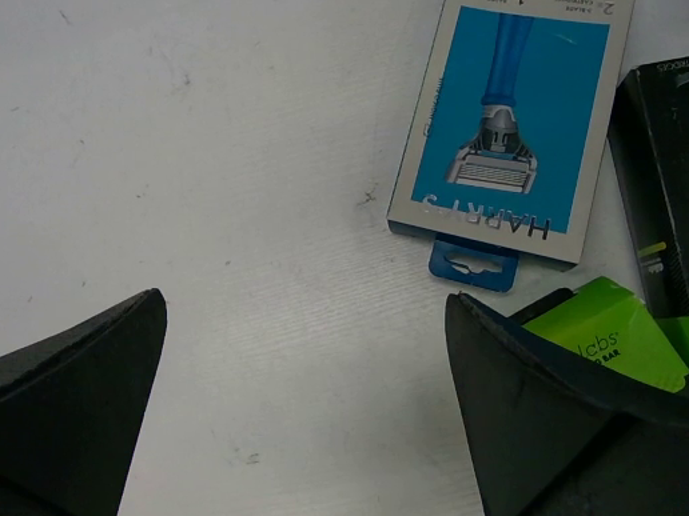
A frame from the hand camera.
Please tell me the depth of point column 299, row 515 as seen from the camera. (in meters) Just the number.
0.332

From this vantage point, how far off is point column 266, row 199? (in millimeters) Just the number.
367

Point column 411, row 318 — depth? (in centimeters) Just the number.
34.0

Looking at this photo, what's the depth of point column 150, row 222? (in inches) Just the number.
14.9

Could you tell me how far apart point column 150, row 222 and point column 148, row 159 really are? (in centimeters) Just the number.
4.9

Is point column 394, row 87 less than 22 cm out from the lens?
Nope.

